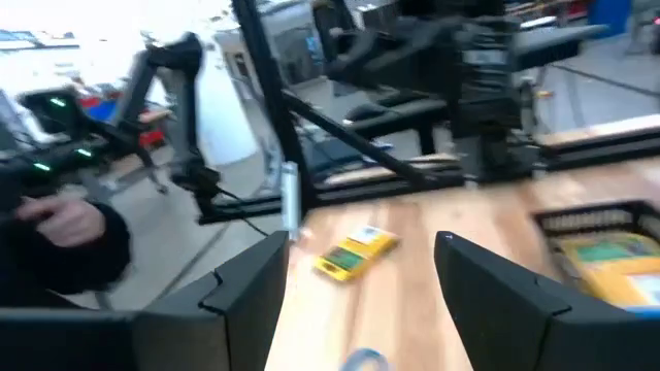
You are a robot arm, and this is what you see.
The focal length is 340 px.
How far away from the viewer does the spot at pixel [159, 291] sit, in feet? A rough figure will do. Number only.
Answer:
7
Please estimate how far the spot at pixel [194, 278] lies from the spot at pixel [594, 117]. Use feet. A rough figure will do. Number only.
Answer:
11
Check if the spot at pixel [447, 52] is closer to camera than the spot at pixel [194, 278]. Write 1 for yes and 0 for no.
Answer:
1
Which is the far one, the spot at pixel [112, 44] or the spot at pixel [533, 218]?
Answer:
spot at pixel [112, 44]
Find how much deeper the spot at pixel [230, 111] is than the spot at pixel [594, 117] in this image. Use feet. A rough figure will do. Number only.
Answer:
5
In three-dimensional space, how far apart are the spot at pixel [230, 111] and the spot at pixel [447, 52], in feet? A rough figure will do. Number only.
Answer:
14
